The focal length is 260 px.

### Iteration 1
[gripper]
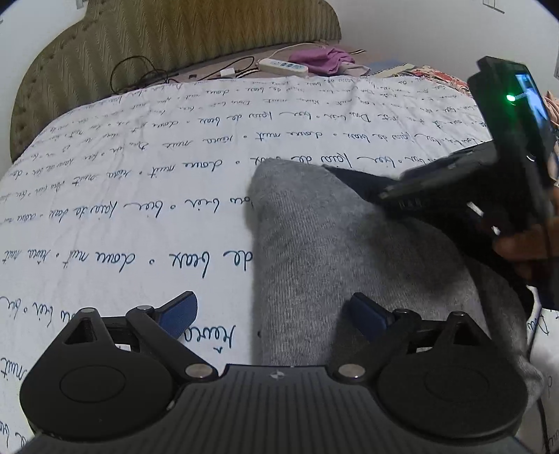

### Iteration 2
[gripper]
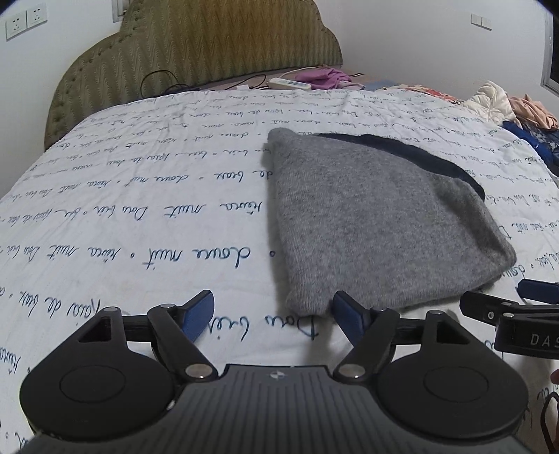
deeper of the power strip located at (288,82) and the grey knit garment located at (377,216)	The power strip
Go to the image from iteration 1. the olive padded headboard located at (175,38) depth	72.6 cm
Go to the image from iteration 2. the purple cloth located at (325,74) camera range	89.3 cm
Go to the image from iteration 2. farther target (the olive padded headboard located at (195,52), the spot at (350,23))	The spot at (350,23)
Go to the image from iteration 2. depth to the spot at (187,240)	22.3 cm
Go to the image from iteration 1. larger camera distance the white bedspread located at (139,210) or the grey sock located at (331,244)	The white bedspread
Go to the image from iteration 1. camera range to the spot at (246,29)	94.2 cm
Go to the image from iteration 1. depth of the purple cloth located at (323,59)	74.2 cm
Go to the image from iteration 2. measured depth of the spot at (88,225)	23.8 cm
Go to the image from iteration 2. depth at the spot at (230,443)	3.8 cm
